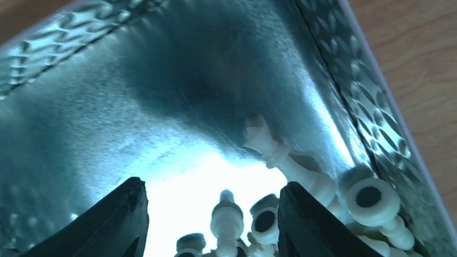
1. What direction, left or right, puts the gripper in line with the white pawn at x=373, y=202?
Should be right.
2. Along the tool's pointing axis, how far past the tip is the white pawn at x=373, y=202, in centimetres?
Approx. 1.4 centimetres.
